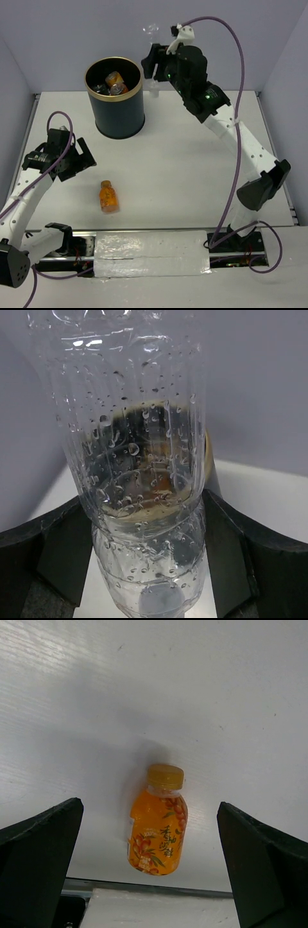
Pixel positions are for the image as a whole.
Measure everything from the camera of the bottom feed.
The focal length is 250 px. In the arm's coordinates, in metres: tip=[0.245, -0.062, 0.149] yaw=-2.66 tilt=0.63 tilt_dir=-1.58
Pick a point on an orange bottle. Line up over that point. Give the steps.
Orange bottle: at (158, 828)
Where the gripper would land: (113, 751)
Gap right in the image ≈ 0.035 m
Gap up in the image ≈ -0.074 m
Image right, in the arm's axes = (cos(yaw), sin(yaw)) = (cos(-2.66), sin(-2.66)) = (-0.886, -0.463)
Image up, in the arm's axes = (-sin(yaw), cos(yaw)) = (0.463, -0.886)
Move = gap right · image right + gap up · image up = 0.035 · (-0.886, -0.463) + (-0.074) · (0.463, -0.886) = (-0.065, 0.049) m
Goal = tip + move = (0.245, -0.062) + (-0.065, 0.049) = (0.180, -0.013) m
Distance to move = √((-0.065)² + 0.049²) = 0.081 m
Lined up already (within 0.02 m)? 0.081 ≥ 0.02, so no
